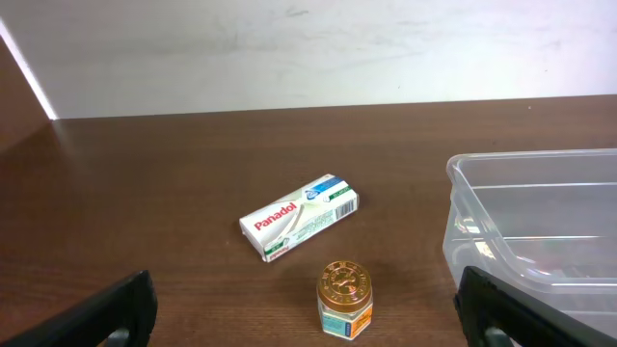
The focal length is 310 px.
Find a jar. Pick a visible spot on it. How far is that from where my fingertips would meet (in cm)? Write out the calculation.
Where the fingertips would meet: pixel (306, 285), depth ≈ 9.5 cm
Jar: pixel (343, 283), depth ≈ 22.4 cm
Forward = object depth - fingertip depth = 22.4 - 9.5 = 12.9 cm
Right of the fingertips ≈ 2.5 cm
Down from the fingertips ≈ 4.5 cm
Total distance = sqrt(forward^2 + right^2 + down^2) = sqrt(12.9^2 + 2.5^2 + 4.5^2) = 13.9 cm
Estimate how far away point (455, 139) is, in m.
0.488
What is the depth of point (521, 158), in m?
0.261
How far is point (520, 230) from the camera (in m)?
0.308
